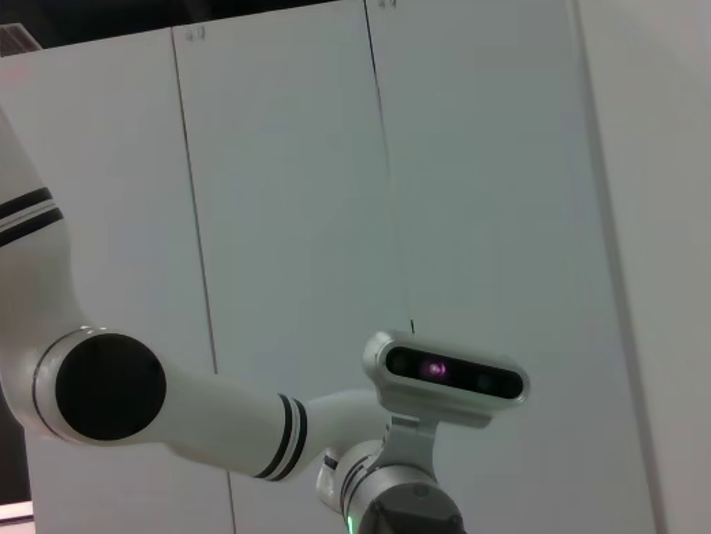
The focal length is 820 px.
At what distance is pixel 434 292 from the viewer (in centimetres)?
148.2

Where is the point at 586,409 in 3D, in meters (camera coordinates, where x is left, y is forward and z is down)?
(-0.402, 1.420, 0.248)

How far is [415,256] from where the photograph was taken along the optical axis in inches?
58.77

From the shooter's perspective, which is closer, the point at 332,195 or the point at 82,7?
the point at 332,195

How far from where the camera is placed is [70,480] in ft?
5.036

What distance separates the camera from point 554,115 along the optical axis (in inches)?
57.77

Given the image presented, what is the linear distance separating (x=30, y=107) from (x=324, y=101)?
1.827 ft

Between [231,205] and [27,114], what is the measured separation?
42.5 cm

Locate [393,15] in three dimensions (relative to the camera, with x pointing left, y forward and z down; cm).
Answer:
(-7.1, 153.1, -45.9)

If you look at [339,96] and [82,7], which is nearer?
[339,96]

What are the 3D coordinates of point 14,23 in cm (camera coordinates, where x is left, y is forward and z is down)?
(167.2, 422.4, -119.2)

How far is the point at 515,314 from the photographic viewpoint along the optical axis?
4.771 ft

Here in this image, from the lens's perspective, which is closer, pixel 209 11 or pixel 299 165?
pixel 299 165

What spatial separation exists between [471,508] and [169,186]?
807 millimetres

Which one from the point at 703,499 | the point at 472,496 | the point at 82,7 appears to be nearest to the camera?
the point at 703,499

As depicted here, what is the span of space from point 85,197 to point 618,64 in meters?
0.979

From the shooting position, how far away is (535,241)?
4.779ft

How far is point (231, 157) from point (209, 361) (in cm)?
38.0

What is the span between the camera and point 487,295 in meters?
1.465

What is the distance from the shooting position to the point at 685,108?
1.083m

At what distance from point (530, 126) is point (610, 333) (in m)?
0.395

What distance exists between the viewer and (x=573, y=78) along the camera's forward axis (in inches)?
57.80

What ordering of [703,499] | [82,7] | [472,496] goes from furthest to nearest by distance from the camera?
[82,7] → [472,496] → [703,499]
